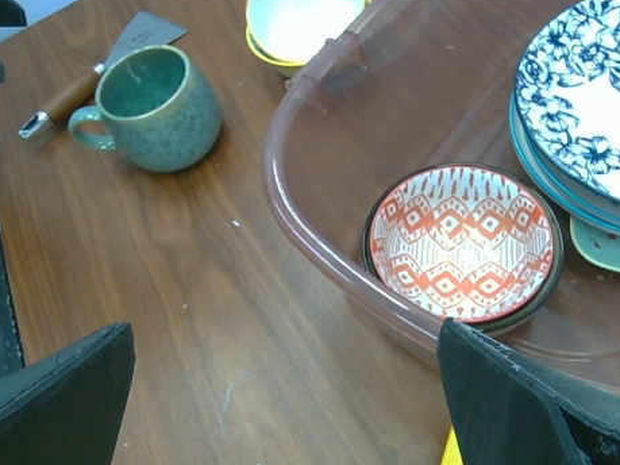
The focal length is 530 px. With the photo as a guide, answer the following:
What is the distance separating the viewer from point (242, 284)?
454 millimetres

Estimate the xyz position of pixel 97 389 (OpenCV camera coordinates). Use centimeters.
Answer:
(-4.9, 3.6, 11.8)

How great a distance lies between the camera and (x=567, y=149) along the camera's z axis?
367mm

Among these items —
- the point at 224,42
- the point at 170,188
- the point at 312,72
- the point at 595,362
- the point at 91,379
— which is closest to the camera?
the point at 91,379

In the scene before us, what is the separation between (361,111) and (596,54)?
7.23 inches

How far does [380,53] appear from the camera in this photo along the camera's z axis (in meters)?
0.367

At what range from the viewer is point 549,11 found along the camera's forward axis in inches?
21.06

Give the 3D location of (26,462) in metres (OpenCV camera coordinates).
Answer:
(-0.048, 0.039, 0.085)

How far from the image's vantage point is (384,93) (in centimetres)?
40.6

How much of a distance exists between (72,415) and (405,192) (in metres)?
0.315

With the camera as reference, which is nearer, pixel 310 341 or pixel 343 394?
pixel 343 394

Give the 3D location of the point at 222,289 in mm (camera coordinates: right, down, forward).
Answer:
(-76, 50, 455)

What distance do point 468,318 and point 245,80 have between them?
36.7 cm

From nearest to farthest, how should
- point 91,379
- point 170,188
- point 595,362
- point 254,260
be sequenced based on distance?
point 91,379 < point 595,362 < point 254,260 < point 170,188

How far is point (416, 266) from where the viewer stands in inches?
15.72

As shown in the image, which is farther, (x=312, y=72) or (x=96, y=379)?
(x=312, y=72)

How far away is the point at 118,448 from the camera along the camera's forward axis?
40.2cm

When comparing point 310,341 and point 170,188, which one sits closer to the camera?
point 310,341

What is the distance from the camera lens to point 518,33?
1.739 ft

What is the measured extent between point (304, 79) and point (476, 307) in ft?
0.630

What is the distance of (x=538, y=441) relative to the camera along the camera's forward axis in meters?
0.089

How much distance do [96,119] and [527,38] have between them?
41.5cm

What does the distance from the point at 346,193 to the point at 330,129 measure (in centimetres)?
11.0
